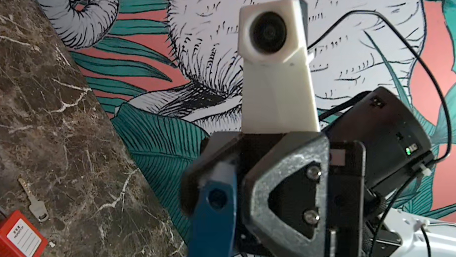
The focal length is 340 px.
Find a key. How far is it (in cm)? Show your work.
Location: (39, 208)
Endpoints: (22, 176), (44, 220)
Apparent size = sqrt((44 - 22)^2 + (220 - 176)^2) = 49 px
Actual size ≈ 5.4 cm
Distance from the camera = focal length * actual size / apparent size = 340 * 5.4 / 49 = 37.5 cm
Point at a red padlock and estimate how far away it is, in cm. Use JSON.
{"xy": [15, 244], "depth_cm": 31.1}
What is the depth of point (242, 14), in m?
0.19
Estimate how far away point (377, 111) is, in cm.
24.7
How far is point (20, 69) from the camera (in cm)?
49.3
